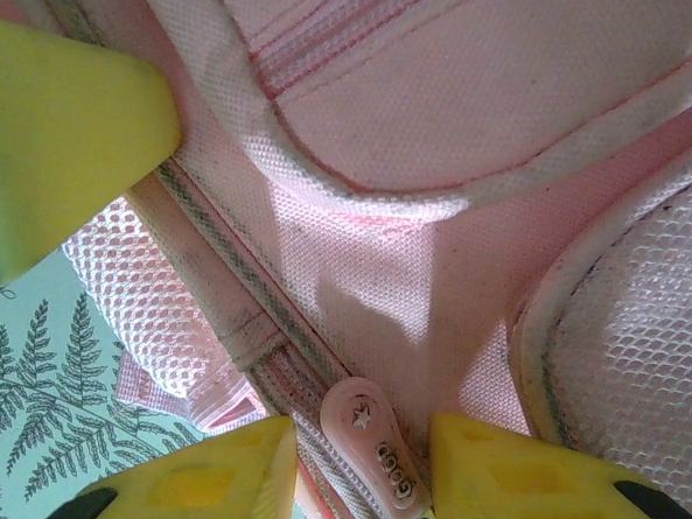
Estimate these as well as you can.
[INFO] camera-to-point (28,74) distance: 5.9 centimeters
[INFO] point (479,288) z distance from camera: 8.5 centimeters
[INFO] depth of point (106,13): 8.0 centimeters
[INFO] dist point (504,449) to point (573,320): 2.5 centimeters
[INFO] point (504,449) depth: 7.2 centimeters
